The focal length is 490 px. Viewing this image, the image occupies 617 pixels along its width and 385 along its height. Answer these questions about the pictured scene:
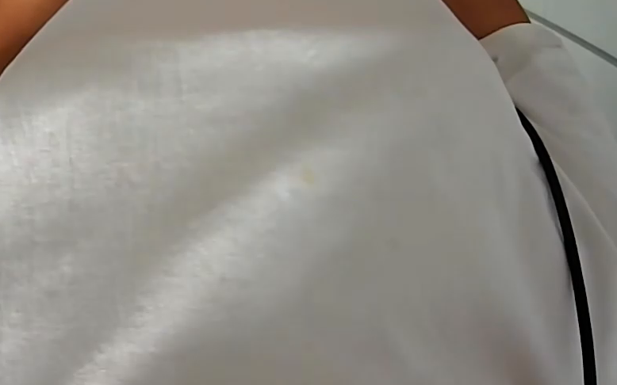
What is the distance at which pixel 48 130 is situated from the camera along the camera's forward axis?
0.195m

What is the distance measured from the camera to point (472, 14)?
351mm

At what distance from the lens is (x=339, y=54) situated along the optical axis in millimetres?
233

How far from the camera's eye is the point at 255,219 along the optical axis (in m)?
0.193

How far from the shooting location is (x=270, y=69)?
0.740 feet

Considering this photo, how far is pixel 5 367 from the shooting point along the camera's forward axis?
0.516 ft

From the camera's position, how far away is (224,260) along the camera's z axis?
187 mm

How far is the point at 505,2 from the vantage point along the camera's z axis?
36.3 centimetres
